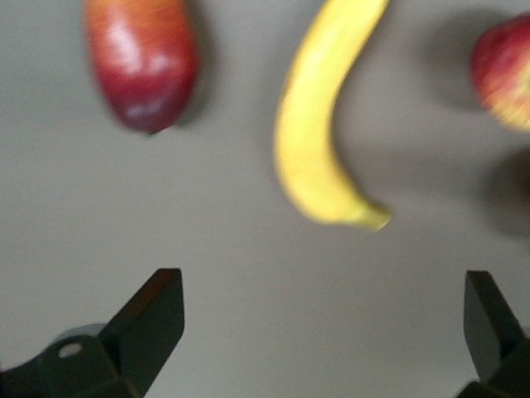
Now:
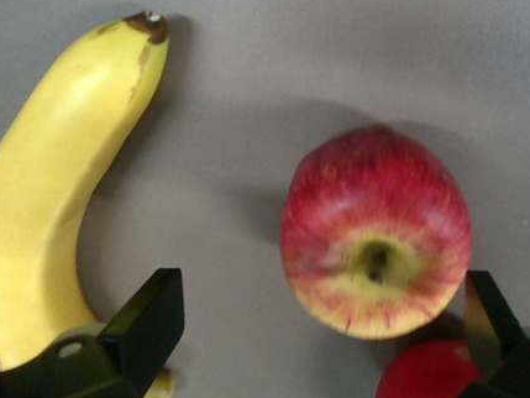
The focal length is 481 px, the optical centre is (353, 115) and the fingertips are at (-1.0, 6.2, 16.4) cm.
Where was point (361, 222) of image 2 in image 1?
out of view
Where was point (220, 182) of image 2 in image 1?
[421, 64]
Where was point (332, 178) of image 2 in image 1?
[513, 31]
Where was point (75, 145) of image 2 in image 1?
[350, 36]
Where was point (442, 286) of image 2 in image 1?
out of view
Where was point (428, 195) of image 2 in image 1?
out of view
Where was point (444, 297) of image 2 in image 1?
out of view
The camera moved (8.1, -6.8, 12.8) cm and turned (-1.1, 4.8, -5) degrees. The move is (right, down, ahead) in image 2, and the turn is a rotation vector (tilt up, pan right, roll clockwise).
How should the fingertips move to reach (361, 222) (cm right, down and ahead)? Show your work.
In image 1: out of view, so can't triangulate
Depth by eye ≈ 15.3 cm
Right of the camera = (x - centre x) × depth / focal length = (361 - 353) × 15.3 / 481 = 0.3 cm
Down from the camera = (y - centre y) × depth / focal length = (222 - 115) × 15.3 / 481 = 3.4 cm
Offset = (right, down, depth) - fingertips = (0.3, 3.4, 15.3) - (-1.0, 6.2, 16.4) = (1.3, -2.8, -1.1) cm
If I closed now, would that point be between the fingertips? no
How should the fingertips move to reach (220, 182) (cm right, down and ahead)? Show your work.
In image 1: (421, 64)
Lens distortion: small
Corrected for the turn = (421, 64) rotated by (1.1, -4.8, 5) degrees = (385, 59)
Shift in x = 385 - 220 = 165 px
Pixels from centre = 385 - 353 = 32 px
Depth = (focal length × move right - pixels from centre × move ahead) / shift = (481 × 8.1 - 32 × 12.8) / 165 = (3896.1 - 409.6) / 165 = 3486.5 / 165 = 21.1 cm
Right of the camera = (x - centre x) × depth / focal length = (220 - 353) × 21.1 / 481 = -5.8 cm
Down from the camera = (y - centre y) × depth / focal length = (182 - 115) × 21.1 / 481 = 2.9 cm
Offset = (right, down, depth) - fingertips = (-5.8, 2.9, 21.1) - (-1.0, 6.2, 16.4) = (-4.8, -3.3, 4.7) cm
If I closed now, would that point be between the fingertips? no
